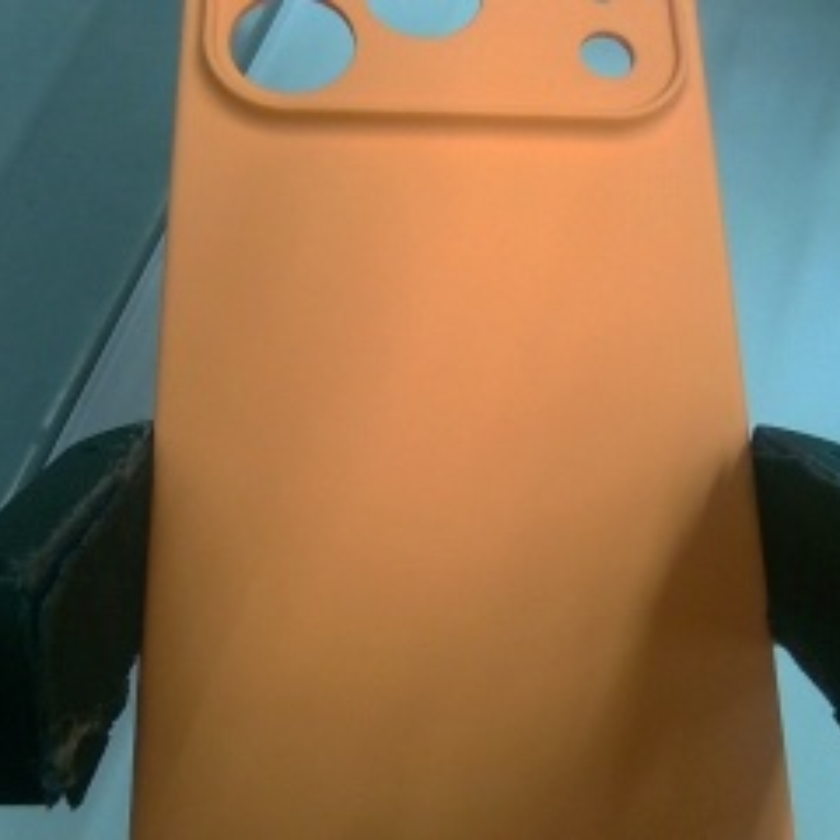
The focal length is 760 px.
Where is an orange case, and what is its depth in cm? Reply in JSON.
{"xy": [456, 659], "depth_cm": 8.6}
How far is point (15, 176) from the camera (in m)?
0.180
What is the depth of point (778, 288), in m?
0.190
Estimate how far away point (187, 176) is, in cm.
9.6
